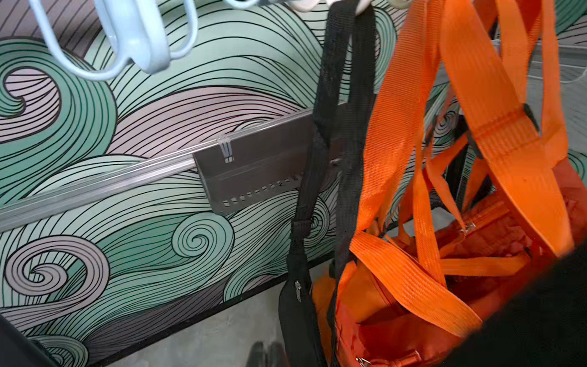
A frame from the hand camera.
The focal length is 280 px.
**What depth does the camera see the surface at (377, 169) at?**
Approximately 11.5 inches

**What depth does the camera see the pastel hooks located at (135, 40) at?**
Approximately 5.7 inches

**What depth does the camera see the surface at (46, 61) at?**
Approximately 15.0 inches

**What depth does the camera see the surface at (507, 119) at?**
Approximately 10.1 inches

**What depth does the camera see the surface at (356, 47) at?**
Approximately 9.5 inches

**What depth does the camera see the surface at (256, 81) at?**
Approximately 21.2 inches

